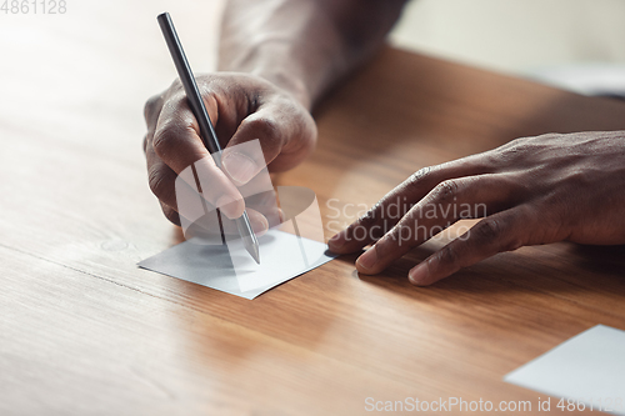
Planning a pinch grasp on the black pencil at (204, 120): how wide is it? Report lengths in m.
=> 0.006 meters
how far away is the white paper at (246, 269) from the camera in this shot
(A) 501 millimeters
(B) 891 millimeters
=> A
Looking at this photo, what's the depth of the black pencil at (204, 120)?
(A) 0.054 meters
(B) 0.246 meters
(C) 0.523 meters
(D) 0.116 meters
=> C
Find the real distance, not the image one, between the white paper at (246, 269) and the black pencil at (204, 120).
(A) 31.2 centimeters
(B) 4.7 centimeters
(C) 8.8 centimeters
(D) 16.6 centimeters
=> C
